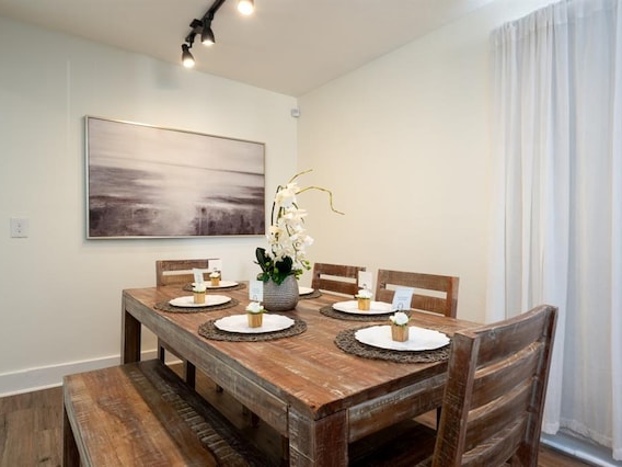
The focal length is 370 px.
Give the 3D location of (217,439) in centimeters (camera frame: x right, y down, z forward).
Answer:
(-30, 66, 121)

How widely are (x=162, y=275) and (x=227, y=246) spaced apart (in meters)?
1.11

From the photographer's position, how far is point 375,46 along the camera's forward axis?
2.80 m

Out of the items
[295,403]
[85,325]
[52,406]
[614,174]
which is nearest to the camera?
[295,403]

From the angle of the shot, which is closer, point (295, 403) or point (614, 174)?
point (295, 403)

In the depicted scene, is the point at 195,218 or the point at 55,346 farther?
the point at 195,218

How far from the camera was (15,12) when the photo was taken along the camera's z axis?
2373 millimetres

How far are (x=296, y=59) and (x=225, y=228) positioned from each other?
1.54 metres

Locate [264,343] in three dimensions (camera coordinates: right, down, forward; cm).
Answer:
(-14, 33, 113)

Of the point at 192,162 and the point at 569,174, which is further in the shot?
the point at 192,162

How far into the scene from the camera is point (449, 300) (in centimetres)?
166

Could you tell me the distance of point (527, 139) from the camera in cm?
202

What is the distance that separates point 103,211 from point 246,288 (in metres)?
1.35

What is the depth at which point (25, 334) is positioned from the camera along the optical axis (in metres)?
2.53

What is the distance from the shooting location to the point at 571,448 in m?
1.89

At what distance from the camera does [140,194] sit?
9.52 feet

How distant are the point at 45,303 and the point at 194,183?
137 cm

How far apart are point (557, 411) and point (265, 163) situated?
9.49 feet

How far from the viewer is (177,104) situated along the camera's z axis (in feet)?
10.2

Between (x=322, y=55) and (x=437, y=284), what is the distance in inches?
82.9

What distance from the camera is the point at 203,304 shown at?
1643 millimetres

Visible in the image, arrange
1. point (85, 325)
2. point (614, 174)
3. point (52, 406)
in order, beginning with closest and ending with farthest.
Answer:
point (614, 174) < point (52, 406) < point (85, 325)

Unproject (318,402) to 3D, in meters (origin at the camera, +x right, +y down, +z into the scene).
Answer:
(0.01, 0.33, 0.74)
